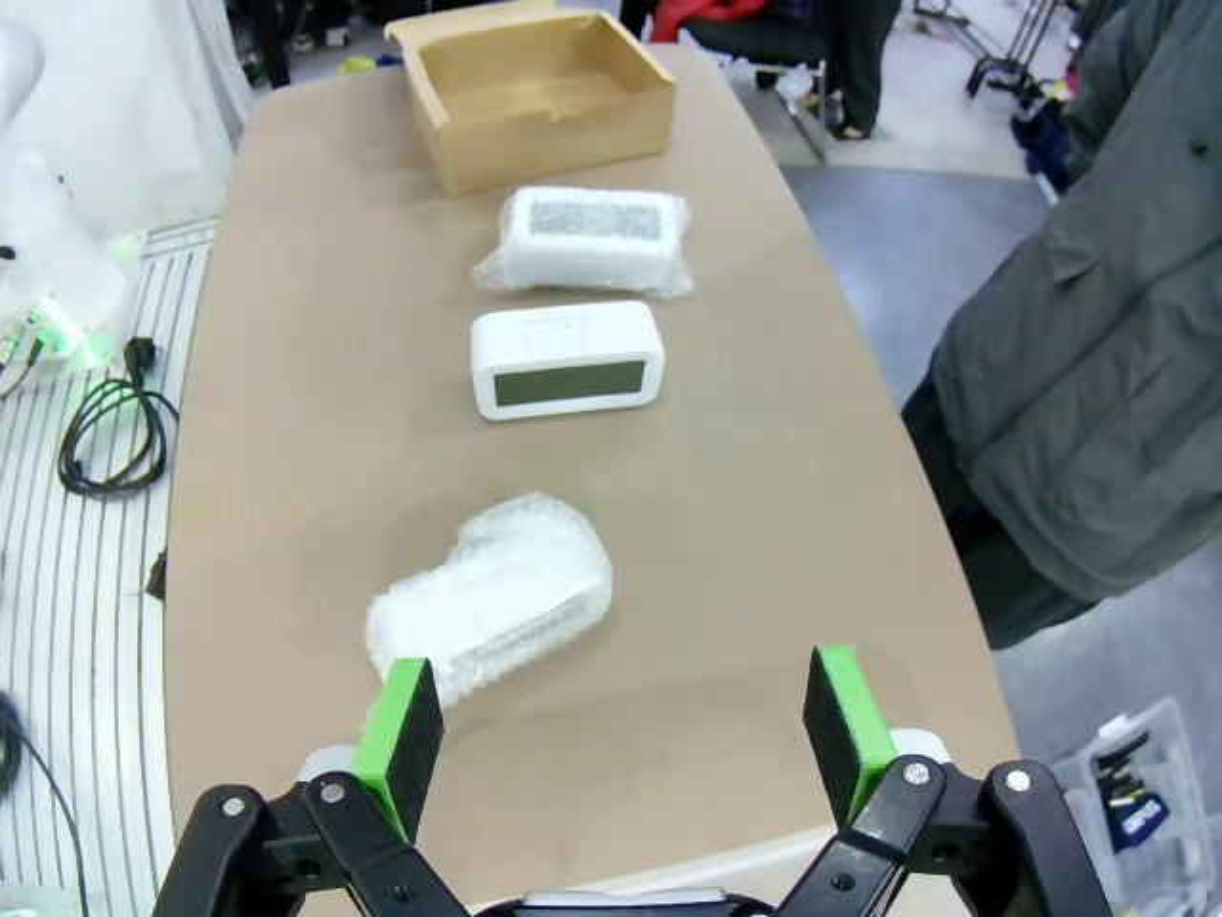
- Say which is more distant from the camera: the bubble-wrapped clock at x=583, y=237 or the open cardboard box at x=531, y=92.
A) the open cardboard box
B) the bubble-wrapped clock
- A
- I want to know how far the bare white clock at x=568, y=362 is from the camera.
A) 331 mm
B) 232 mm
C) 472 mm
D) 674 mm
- C
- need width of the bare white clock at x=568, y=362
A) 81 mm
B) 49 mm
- A
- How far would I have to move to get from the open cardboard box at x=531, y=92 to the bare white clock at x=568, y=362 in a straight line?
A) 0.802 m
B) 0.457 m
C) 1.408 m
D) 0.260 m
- B
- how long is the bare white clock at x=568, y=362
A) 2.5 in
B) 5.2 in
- B
